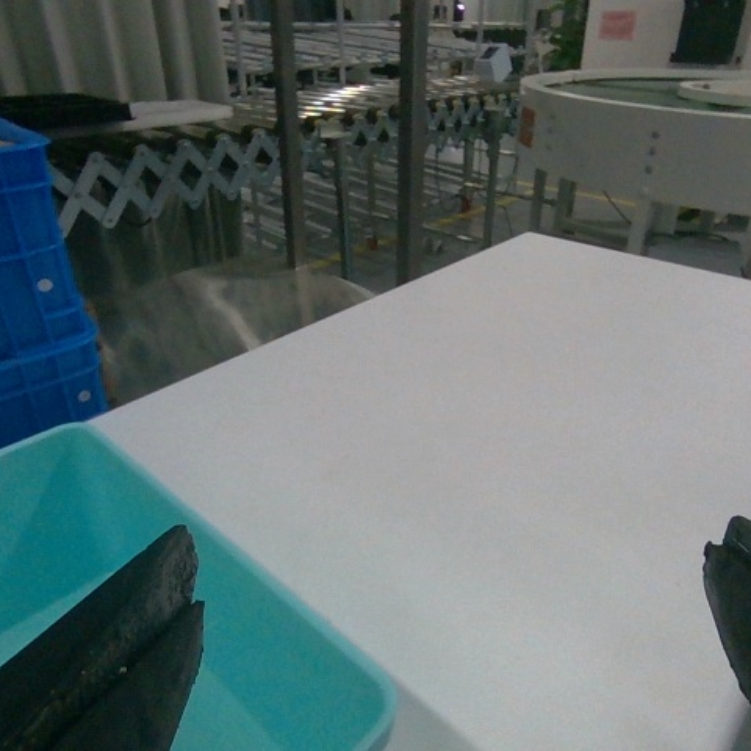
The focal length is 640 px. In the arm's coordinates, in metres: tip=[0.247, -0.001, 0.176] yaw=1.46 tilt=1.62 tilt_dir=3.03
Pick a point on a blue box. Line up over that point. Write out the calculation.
Blue box: pixel (22, 534)
Where the gripper would land: below the image
Offset right in the image ~ -0.211 m
Offset up in the image ~ 0.194 m
Image right, in the arm's axes = (cos(yaw), sin(yaw)) = (cos(1.46), sin(1.46)) = (0.111, 0.994)
Image up, in the arm's axes = (-sin(yaw), cos(yaw)) = (-0.994, 0.111)
Move = offset right * image right + offset up * image up = -0.211 * (0.111, 0.994) + 0.194 * (-0.994, 0.111) = (-0.216, -0.188) m
New position = tip + move = (0.247, -0.001) + (-0.216, -0.188) = (0.031, -0.189) m
Distance to move = sqrt((-0.216)**2 + (-0.188)**2) = 0.286 m
Already lined up (within 0.02 m)? 0.286 >= 0.02, so no
